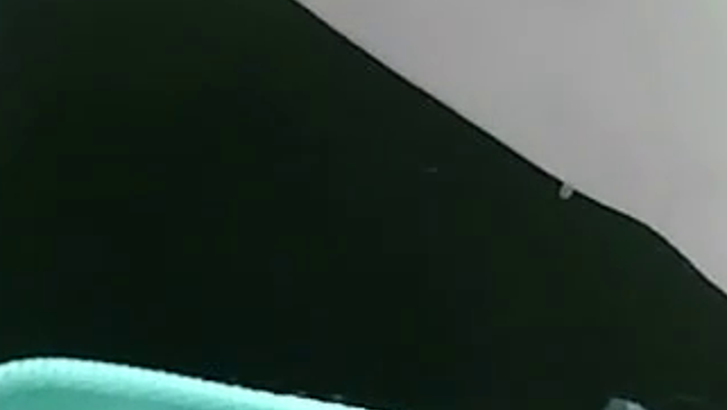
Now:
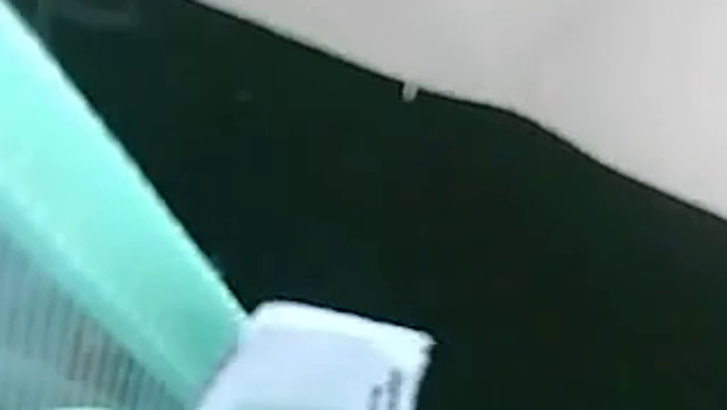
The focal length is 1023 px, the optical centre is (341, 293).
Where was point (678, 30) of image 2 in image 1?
out of view
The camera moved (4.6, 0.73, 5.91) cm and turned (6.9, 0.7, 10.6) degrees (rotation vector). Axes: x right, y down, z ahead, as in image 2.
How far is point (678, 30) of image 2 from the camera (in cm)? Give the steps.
In image 1: out of view, so can't triangulate
Depth ≈ 31.2 cm
